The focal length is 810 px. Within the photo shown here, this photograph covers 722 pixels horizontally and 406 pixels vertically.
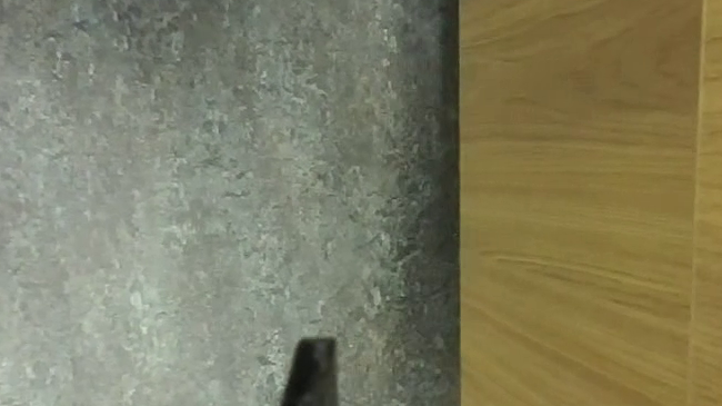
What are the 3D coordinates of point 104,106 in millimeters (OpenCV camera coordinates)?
(-260, -97, 850)

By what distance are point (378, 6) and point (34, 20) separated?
34.9cm

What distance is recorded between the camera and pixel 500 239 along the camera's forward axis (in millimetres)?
695

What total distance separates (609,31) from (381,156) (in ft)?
1.35

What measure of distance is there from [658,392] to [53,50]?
0.66 metres

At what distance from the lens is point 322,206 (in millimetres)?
896

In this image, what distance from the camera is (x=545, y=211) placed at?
605mm

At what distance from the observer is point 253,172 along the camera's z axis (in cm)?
88.2

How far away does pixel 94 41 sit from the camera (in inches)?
33.30

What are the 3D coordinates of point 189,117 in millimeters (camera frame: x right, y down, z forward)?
(-179, -88, 868)

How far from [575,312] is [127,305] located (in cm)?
50.0

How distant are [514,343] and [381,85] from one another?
354mm

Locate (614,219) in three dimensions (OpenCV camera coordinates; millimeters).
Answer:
(159, 11, 506)

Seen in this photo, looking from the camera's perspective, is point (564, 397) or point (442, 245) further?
point (442, 245)

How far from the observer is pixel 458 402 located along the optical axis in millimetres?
926

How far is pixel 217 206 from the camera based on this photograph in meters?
0.88

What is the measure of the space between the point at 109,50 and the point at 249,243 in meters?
0.24

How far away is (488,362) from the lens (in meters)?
0.73

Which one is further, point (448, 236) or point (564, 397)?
point (448, 236)

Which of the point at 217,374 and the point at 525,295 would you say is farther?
the point at 217,374

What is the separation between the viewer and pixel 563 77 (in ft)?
1.89
